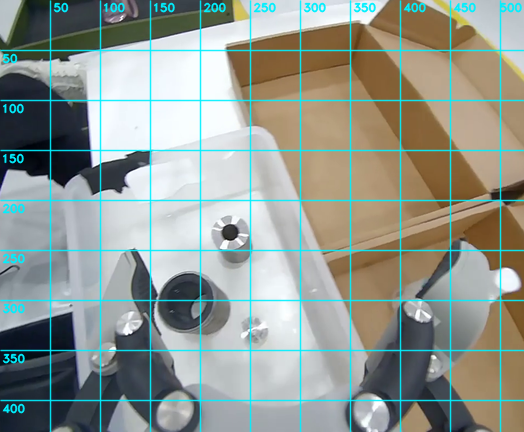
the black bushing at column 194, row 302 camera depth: 29.0cm
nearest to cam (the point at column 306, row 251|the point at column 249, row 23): the point at column 306, row 251
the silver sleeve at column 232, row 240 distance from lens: 28.0cm
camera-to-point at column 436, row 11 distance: 37.8cm
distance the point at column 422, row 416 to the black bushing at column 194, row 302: 26.2cm
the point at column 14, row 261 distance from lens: 95.6cm
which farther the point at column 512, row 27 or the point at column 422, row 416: the point at column 512, row 27
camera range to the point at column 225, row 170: 29.9cm
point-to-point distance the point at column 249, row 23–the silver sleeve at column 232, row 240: 44.5cm
